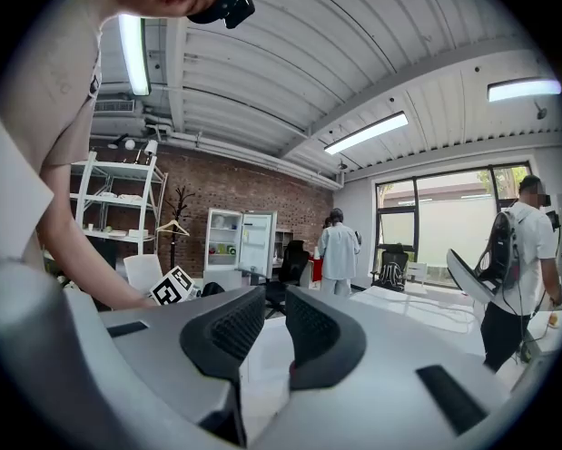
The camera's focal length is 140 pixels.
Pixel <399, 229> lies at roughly 257 cm from the camera.
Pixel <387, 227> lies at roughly 285 cm from the camera.
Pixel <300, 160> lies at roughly 303 cm from the camera.
